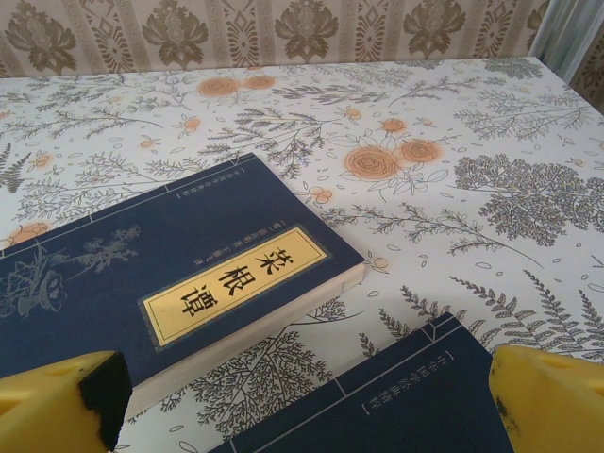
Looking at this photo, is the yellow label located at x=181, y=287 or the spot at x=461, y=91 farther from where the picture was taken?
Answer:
The spot at x=461, y=91, it's more distant.
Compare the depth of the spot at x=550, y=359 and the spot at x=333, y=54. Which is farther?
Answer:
The spot at x=333, y=54 is further away.
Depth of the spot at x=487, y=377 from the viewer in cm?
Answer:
The spot at x=487, y=377 sits about 16cm away.
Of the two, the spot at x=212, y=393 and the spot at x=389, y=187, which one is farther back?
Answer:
Looks like the spot at x=389, y=187.
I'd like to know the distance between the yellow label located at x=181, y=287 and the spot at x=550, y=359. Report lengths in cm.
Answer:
That's roughly 16cm.
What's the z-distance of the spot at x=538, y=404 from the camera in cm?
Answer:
Roughly 8cm from the viewpoint.
